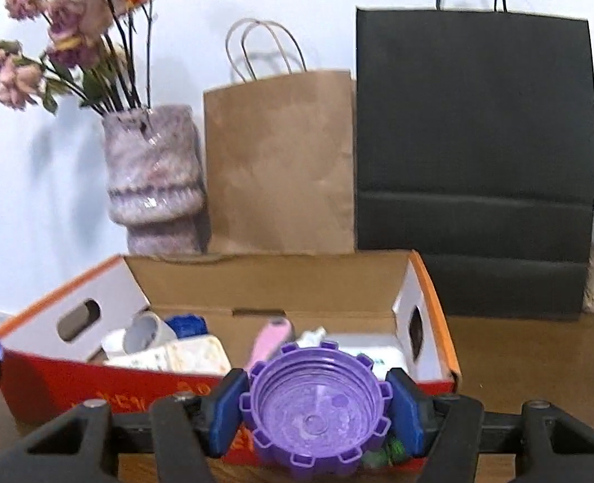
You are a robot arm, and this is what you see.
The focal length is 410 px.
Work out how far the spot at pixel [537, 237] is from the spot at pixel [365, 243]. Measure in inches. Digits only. 7.3
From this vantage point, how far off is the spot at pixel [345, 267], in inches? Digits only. 16.5
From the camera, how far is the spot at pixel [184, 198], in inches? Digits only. 20.6
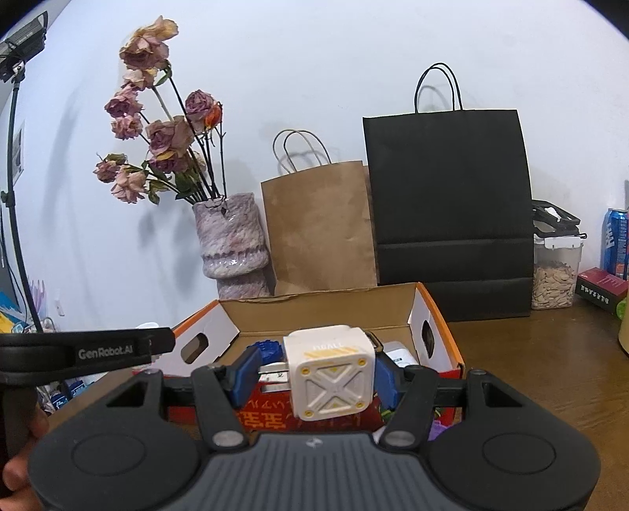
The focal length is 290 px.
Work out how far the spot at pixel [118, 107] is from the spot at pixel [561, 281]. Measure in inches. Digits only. 31.7
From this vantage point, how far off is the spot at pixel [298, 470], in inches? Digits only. 1.8
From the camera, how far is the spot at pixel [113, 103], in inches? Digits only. 13.2
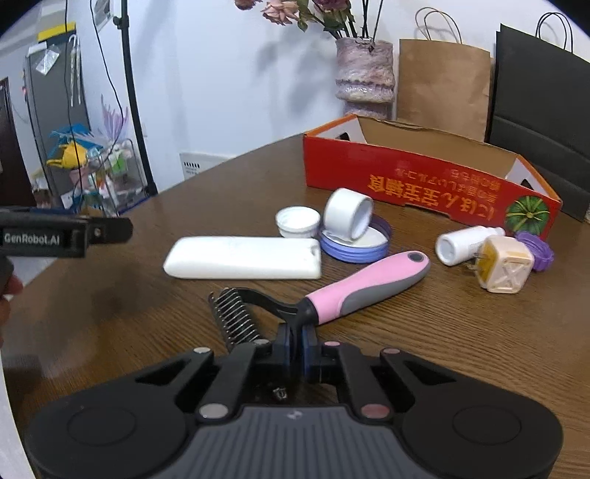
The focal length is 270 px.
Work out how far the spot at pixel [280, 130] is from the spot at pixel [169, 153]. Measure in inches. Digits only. 29.2
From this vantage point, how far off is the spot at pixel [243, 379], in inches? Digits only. 2.8
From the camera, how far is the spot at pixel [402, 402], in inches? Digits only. 2.6
